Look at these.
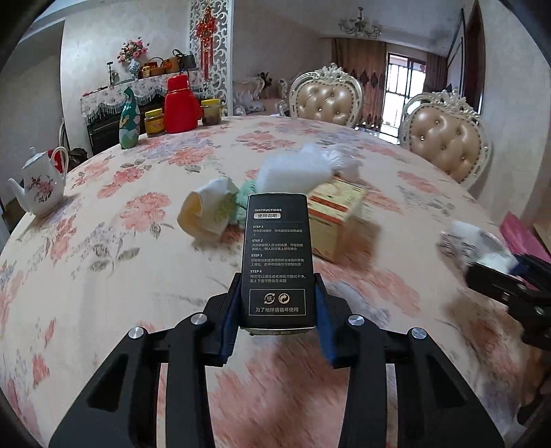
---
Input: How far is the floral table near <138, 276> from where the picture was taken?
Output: About 188 millimeters
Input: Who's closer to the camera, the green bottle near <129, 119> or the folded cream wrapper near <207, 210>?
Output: The folded cream wrapper
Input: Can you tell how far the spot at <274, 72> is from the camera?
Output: About 3354 millimeters
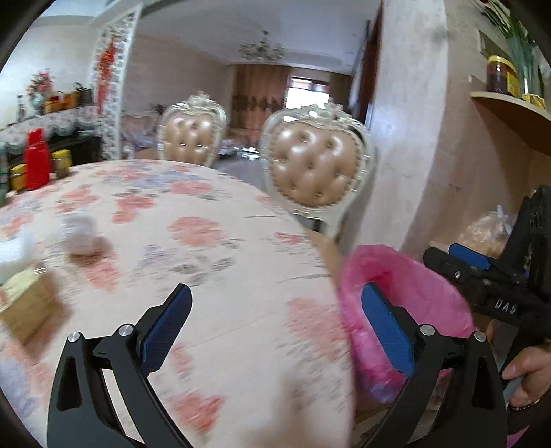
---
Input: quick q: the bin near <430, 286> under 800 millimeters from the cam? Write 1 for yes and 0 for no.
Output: 1
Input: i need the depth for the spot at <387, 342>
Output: About 77 millimeters
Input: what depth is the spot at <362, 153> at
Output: About 851 millimeters
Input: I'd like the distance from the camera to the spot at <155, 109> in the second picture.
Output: About 2854 millimeters
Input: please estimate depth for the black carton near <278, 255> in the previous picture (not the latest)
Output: About 114 millimeters
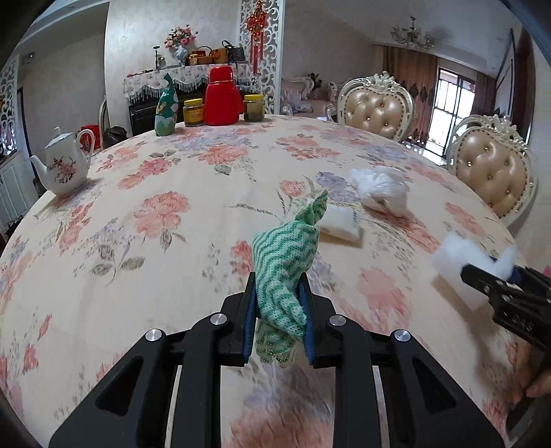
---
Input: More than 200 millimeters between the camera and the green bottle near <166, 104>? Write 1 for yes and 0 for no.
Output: 1
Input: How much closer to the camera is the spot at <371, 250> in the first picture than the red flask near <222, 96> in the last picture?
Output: 418 millimeters
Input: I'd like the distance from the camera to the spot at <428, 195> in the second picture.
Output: About 383 millimeters
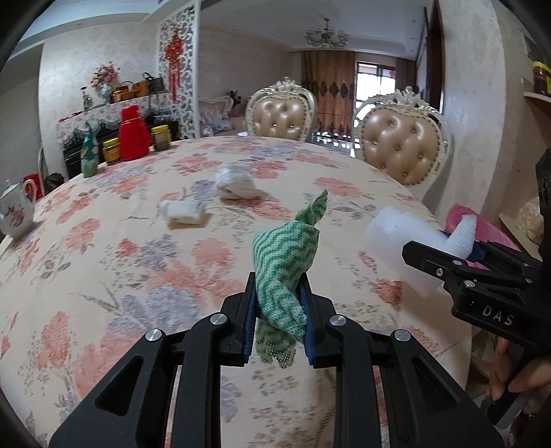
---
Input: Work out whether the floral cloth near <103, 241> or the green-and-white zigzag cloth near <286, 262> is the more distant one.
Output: The floral cloth
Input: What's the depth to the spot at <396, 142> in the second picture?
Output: About 622 millimeters
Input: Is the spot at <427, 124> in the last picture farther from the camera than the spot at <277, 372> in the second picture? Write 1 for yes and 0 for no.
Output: 1
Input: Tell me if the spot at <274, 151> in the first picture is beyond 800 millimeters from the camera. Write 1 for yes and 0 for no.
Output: 0
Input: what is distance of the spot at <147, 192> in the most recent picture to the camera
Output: About 422 millimeters
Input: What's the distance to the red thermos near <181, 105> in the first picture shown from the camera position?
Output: About 649 millimeters
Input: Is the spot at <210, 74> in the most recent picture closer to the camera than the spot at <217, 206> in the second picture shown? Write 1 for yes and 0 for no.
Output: 0
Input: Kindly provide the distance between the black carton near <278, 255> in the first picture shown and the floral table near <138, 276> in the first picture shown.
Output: About 170 millimeters
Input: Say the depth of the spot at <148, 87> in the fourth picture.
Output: About 1884 millimeters
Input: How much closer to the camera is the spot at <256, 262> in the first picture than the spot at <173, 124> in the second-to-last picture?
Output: 519 millimeters
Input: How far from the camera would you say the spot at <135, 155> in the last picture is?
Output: About 708 millimeters
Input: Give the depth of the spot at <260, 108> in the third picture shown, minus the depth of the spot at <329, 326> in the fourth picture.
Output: 662 millimeters
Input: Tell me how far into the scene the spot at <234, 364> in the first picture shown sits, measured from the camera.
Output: About 131 millimeters
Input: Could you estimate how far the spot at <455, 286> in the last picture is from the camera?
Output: About 90 millimeters
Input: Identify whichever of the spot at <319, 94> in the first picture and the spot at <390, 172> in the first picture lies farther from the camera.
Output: The spot at <319, 94> in the first picture
